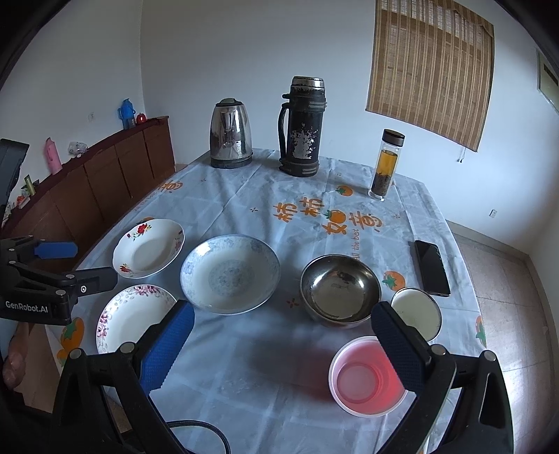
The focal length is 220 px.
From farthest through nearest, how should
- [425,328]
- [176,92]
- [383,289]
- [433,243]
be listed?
[176,92]
[433,243]
[383,289]
[425,328]

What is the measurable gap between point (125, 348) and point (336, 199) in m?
0.606

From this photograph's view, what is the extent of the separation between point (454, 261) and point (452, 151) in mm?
1754

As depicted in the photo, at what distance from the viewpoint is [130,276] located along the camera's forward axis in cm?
33.3

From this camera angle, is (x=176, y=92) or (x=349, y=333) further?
(x=176, y=92)

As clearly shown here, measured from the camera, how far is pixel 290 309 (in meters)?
0.347

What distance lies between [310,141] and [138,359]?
67.7cm

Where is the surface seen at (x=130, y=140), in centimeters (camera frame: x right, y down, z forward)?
(-156.5, -103.9, 163.6)

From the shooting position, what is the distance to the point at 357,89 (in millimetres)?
1414

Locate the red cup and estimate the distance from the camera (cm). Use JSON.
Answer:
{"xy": [367, 377], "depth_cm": 25.7}

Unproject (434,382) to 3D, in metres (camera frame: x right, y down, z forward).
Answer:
(0.053, 0.050, 0.048)

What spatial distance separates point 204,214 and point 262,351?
373mm

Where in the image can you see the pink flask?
(52, 155)

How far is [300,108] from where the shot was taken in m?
0.545

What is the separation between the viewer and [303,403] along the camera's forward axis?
23.3 centimetres

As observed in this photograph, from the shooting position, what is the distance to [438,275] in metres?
0.398

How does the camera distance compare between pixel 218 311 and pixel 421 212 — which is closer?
pixel 218 311

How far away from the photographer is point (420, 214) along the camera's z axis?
582 millimetres

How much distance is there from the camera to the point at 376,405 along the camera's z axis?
0.208m
